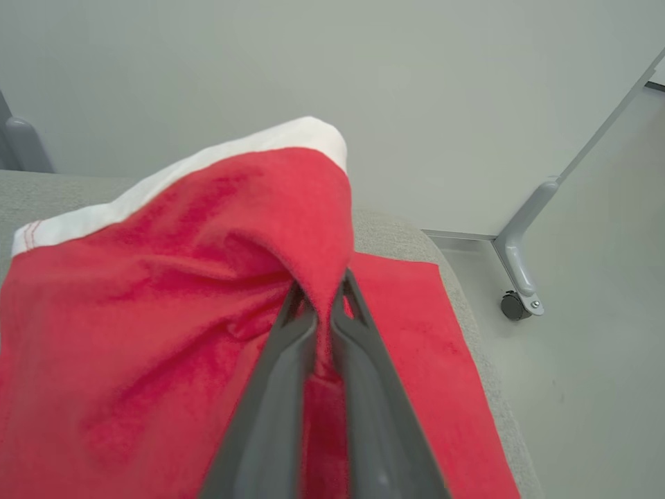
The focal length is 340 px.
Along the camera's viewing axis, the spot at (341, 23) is 45.1 centimetres out.
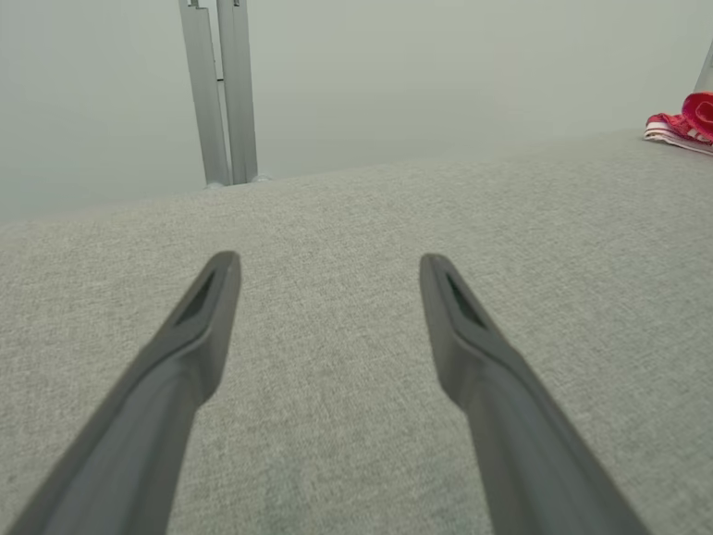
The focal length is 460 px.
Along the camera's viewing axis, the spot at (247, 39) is 55.4 centimetres out.
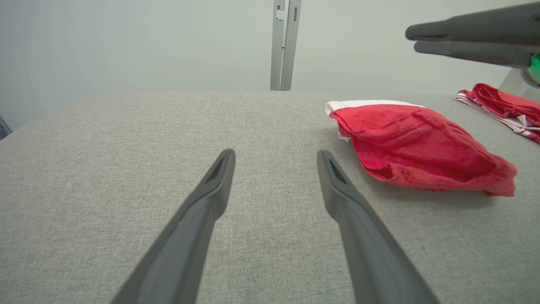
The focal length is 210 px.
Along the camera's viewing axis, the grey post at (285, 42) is 66.7 centimetres out.
